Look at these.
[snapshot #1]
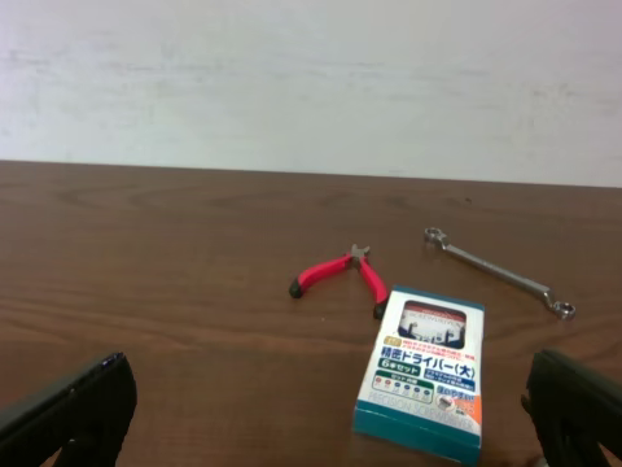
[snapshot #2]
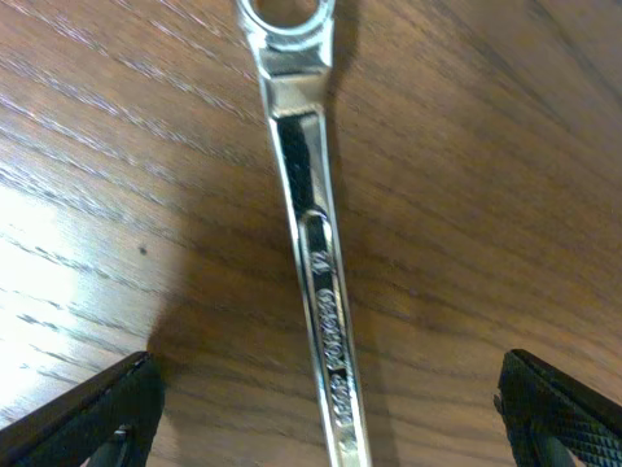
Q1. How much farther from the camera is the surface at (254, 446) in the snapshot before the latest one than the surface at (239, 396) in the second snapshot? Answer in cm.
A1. 15.4

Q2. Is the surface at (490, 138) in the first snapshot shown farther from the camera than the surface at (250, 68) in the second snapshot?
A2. Yes.

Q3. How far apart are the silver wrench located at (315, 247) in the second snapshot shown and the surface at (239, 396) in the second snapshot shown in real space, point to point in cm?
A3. 4.4

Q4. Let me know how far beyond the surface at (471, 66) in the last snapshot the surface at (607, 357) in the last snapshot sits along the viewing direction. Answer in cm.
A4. 2.6

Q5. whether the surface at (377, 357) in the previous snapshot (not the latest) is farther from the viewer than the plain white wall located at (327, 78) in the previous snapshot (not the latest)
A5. No.

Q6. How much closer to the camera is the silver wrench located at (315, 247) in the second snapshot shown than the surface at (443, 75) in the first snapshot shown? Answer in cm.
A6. 44.2

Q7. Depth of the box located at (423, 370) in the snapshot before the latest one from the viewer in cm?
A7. 28.2

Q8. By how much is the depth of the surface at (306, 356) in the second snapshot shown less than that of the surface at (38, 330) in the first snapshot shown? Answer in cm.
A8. 23.2

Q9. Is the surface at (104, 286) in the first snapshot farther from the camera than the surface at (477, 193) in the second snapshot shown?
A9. Yes.

